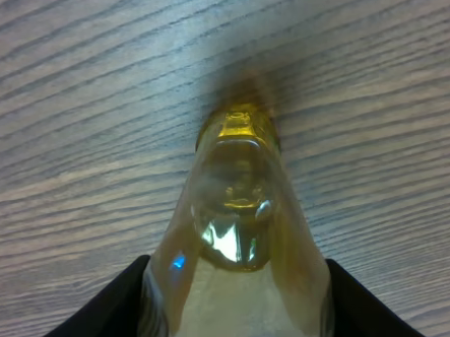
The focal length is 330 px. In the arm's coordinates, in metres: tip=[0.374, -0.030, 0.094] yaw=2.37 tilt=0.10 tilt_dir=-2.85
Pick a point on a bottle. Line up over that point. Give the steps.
Bottle: at (236, 277)
Going straight down, the gripper lands at: (238, 157)
Gap right in the image ≈ -0.003 m
Gap up in the image ≈ 0.012 m (measured parallel to the ground, though from here the point appears below the landing spot)
Image right, in the arm's axes = (cos(yaw), sin(yaw)) = (cos(2.37), sin(2.37)) = (-0.717, 0.697)
Image up, in the arm's axes = (-sin(yaw), cos(yaw)) = (-0.697, -0.717)
Move = gap right × image right + gap up × image up = -0.003 × (-0.717, 0.697) + 0.012 × (-0.697, -0.717) = (-0.006, -0.011) m
Target = tip + move = (0.374, -0.030) + (-0.006, -0.011) = (0.368, -0.041) m
Distance to move = √((-0.006)² + (-0.011)²) = 0.013 m
Lined up to begin with (within 0.02 m)? 0.013 < 0.02, so yes
